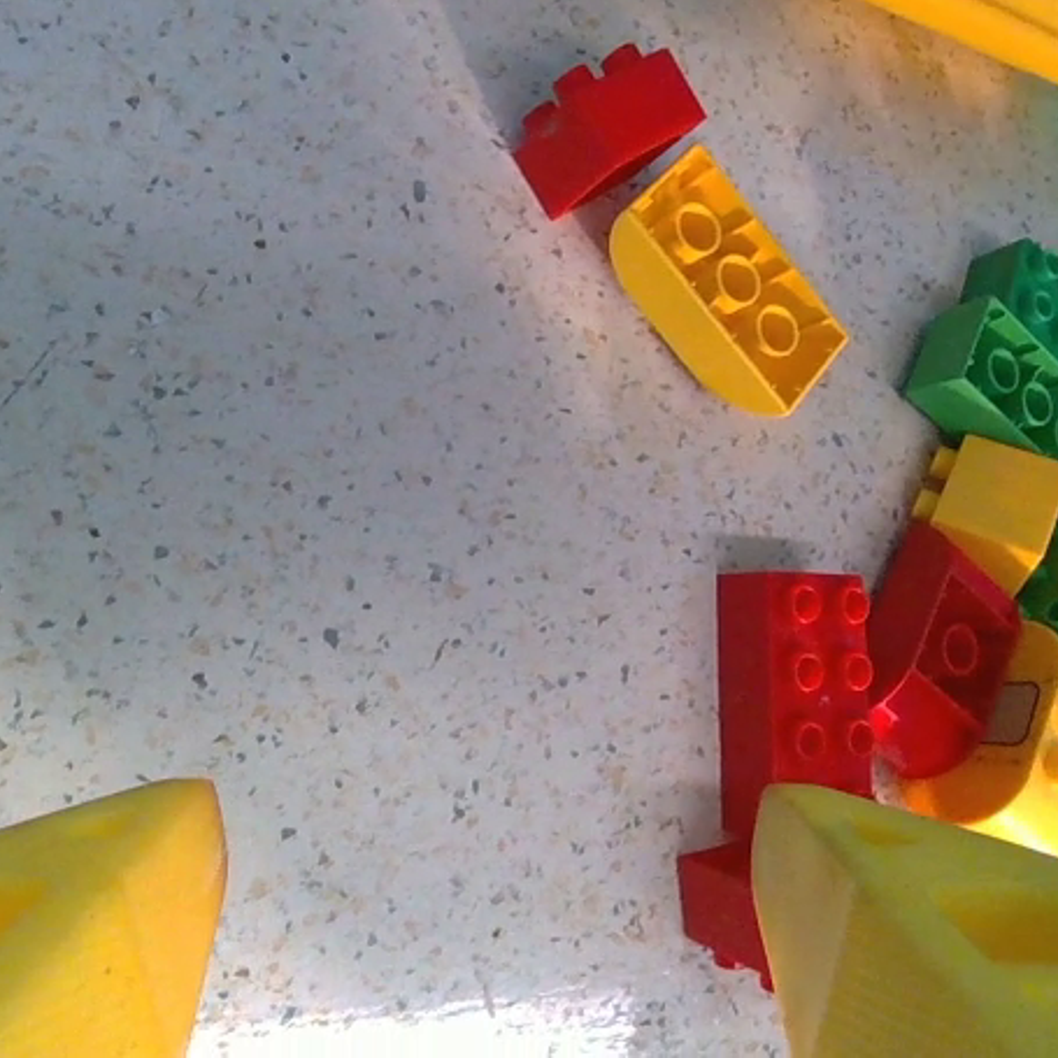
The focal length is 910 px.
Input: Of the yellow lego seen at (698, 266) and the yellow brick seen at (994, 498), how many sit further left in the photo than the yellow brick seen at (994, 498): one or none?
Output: one
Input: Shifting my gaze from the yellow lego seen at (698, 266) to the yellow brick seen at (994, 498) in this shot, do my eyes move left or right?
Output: right
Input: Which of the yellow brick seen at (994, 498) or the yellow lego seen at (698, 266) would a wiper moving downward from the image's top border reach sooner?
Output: the yellow lego
